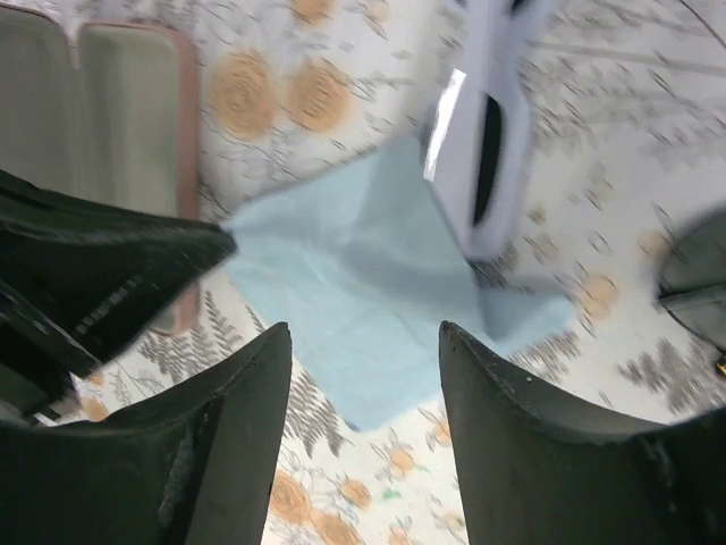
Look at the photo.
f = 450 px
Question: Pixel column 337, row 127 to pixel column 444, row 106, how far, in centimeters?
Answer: 6.1 centimeters

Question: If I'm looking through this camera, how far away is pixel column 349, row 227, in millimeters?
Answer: 203 millimeters

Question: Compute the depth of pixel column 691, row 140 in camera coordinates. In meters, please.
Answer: 0.144 meters

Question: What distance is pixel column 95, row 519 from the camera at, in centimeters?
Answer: 5.0 centimeters

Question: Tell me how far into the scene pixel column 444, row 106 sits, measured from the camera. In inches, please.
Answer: 5.9 inches

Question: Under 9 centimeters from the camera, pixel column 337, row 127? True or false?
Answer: false

